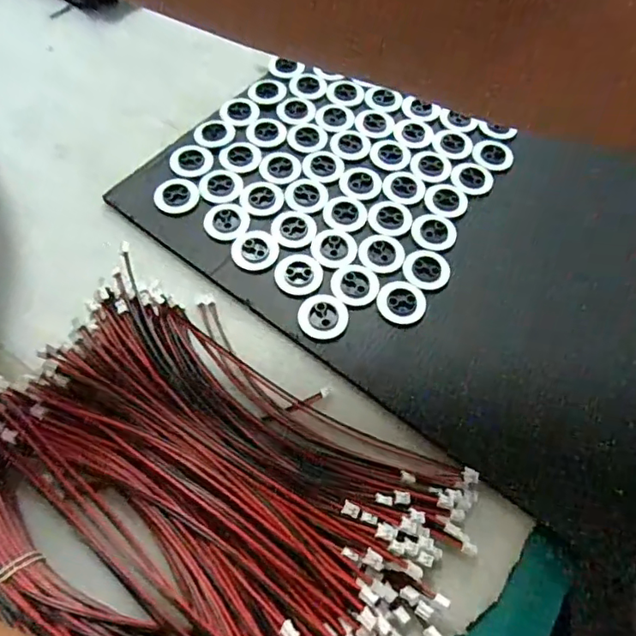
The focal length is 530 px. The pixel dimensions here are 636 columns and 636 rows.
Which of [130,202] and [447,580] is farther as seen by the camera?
[130,202]

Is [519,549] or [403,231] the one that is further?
[403,231]

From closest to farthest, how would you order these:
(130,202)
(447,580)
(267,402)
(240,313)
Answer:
(447,580)
(267,402)
(240,313)
(130,202)

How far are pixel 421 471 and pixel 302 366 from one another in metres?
0.084

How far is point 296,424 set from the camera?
274 millimetres

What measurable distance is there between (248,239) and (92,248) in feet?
0.319

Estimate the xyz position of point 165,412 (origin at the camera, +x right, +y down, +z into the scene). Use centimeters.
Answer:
(-7.5, 4.6, 25.9)

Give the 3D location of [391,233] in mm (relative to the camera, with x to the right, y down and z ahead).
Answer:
(46, -54, 332)

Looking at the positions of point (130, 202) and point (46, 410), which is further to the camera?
point (130, 202)

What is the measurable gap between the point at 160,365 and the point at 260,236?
10.4 centimetres

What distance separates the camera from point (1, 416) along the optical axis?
0.247 meters

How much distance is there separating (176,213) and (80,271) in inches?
2.67

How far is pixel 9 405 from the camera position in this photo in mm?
248

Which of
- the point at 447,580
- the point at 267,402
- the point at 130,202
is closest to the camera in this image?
the point at 447,580

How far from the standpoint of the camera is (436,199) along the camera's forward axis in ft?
1.145

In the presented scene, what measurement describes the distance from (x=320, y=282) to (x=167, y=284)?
0.092 meters

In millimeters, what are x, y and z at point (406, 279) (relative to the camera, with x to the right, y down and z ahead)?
(53, -23, 316)

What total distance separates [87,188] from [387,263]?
0.661 ft

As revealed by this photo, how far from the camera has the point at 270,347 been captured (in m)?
0.298

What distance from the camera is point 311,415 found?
278 millimetres

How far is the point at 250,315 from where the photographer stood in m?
0.307

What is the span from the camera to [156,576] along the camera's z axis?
223mm

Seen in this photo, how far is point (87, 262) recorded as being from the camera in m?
0.322
